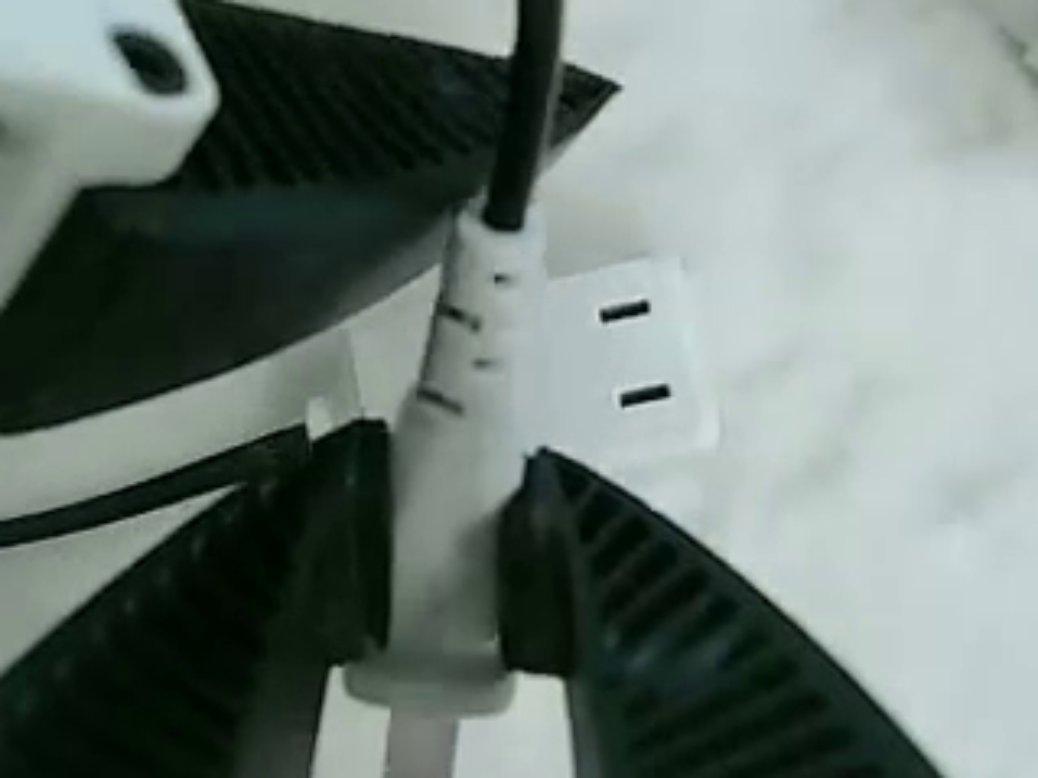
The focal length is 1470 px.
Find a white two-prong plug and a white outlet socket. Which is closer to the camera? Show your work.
White two-prong plug: pixel (424, 662), depth ≈ 13.1 cm
White outlet socket: pixel (613, 353), depth ≈ 22.0 cm
Depths: 13.1 < 22.0
Closer to the camera: white two-prong plug
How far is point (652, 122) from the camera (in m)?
0.23
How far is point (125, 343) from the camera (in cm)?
10.6
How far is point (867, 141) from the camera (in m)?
0.23
